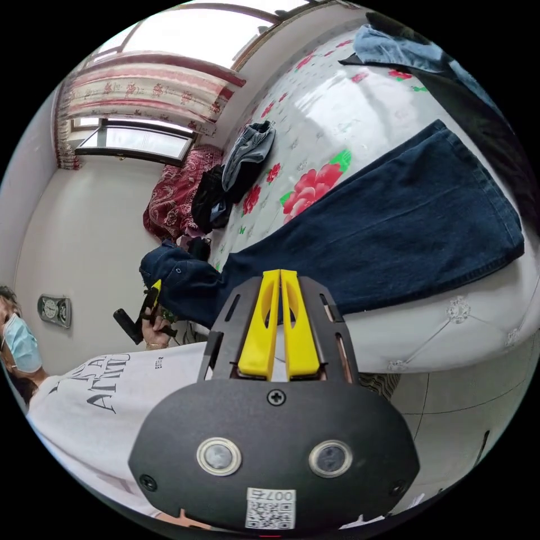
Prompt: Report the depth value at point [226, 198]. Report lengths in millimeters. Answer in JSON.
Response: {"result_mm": 926}

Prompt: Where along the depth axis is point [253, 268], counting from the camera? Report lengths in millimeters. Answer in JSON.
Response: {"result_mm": 586}

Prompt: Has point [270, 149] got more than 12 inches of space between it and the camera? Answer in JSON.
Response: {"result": true}

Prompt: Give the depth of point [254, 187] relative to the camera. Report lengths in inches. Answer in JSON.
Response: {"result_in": 29}

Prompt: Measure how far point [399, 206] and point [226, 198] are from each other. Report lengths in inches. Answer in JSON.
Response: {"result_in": 38}

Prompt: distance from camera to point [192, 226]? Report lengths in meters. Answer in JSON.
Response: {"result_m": 1.44}

